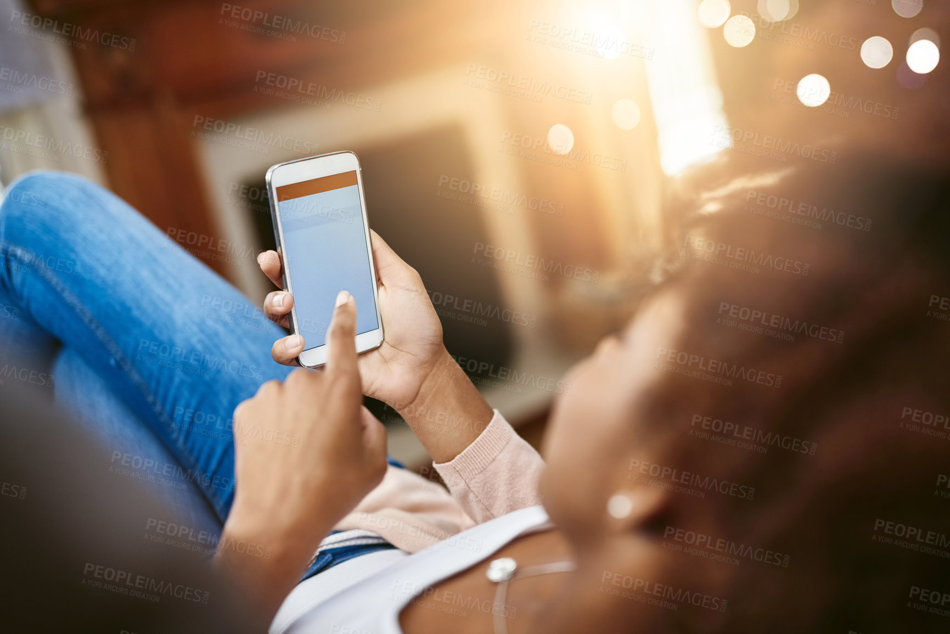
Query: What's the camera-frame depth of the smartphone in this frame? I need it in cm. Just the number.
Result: 47.8
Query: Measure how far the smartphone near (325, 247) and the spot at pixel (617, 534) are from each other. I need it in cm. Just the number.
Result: 26.4
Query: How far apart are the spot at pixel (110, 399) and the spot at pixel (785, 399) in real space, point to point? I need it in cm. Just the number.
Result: 45.8
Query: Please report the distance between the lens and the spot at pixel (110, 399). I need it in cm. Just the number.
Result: 53.0
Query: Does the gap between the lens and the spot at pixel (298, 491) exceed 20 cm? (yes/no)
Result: Yes
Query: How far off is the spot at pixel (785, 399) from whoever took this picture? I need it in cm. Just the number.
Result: 30.4
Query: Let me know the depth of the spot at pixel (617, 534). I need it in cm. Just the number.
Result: 32.9
